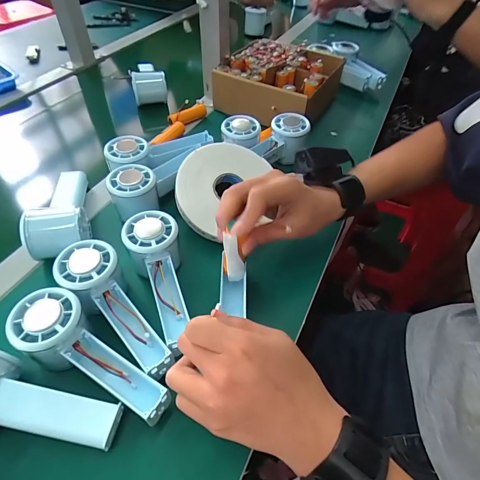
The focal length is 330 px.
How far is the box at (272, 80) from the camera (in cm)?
61.0
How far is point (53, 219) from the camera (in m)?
0.378
